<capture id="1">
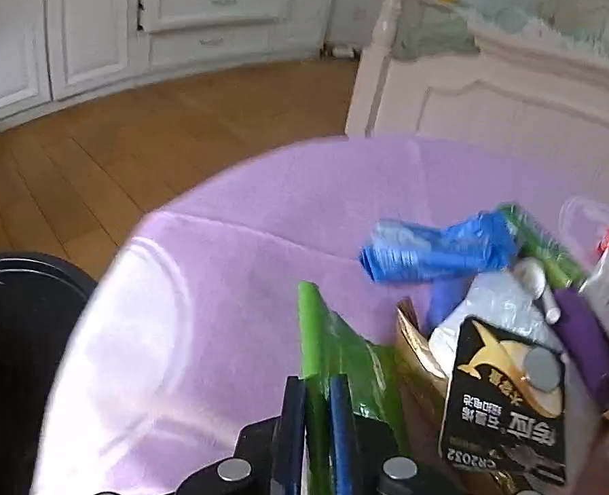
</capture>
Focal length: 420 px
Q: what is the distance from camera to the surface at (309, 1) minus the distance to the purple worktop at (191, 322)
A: 2108mm
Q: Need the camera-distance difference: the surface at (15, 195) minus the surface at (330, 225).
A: 844mm
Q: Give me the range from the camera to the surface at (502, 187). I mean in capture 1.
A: 349mm
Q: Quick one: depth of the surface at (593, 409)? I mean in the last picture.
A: 175mm
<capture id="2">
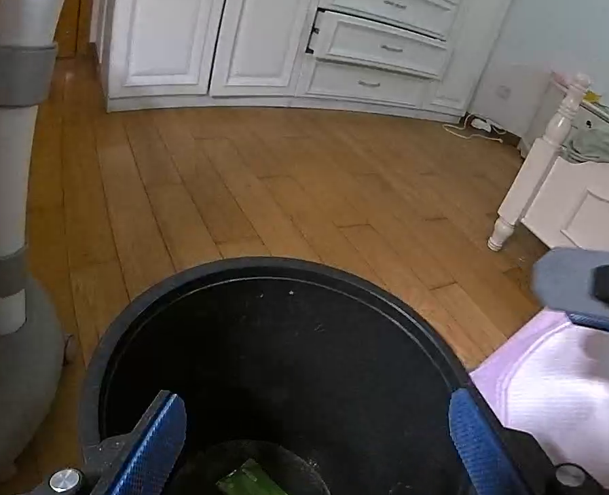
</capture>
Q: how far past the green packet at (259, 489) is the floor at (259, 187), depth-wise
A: 911mm
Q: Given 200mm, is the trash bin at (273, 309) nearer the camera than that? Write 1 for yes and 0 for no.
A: 0
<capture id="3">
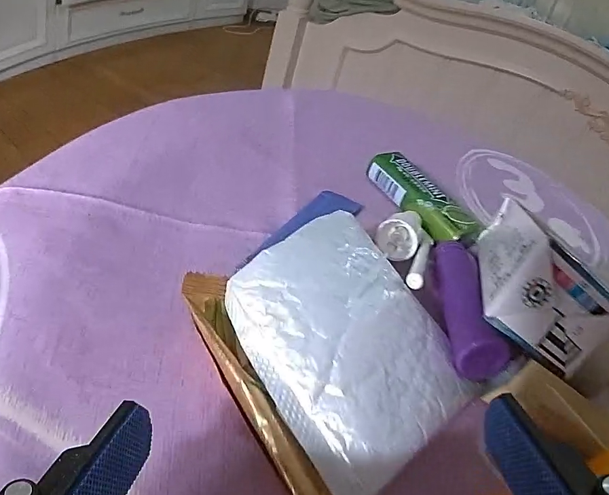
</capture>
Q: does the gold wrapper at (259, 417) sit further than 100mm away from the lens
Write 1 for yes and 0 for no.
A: 1
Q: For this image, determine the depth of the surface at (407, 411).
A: 138mm
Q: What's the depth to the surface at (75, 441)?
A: 116mm
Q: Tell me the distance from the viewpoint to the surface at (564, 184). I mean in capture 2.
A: 1140mm
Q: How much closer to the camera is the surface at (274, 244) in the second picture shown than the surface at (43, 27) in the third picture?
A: 296mm
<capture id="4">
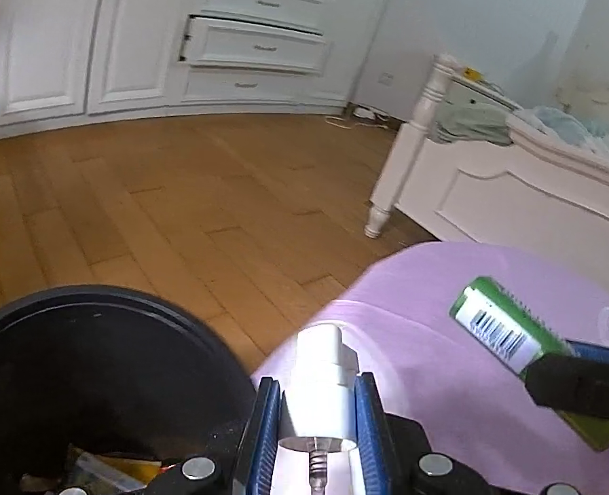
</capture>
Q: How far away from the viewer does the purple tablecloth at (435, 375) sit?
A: 240mm
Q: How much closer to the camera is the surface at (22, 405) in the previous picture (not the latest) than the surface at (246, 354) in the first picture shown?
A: 64mm
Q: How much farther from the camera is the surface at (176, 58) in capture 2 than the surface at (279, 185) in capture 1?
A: 1293mm
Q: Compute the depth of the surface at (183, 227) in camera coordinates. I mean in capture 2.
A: 1075mm
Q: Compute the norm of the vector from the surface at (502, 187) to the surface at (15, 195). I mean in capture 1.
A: 1345mm
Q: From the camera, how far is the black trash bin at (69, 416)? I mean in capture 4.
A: 399mm
